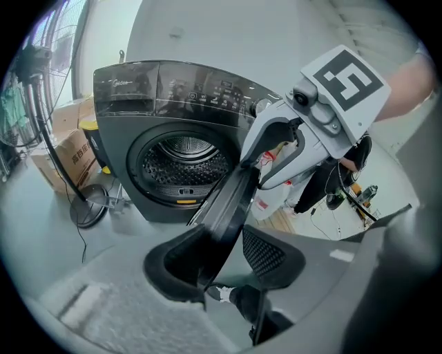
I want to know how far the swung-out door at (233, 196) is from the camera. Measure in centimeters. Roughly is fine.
Around 12 cm
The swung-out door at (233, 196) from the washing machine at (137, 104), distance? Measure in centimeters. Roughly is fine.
Around 30 cm
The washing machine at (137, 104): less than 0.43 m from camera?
Yes
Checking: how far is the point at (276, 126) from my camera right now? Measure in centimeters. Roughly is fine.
Around 14 cm
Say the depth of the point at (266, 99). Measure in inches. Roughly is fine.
Around 10 in
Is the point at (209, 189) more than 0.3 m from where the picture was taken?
Yes
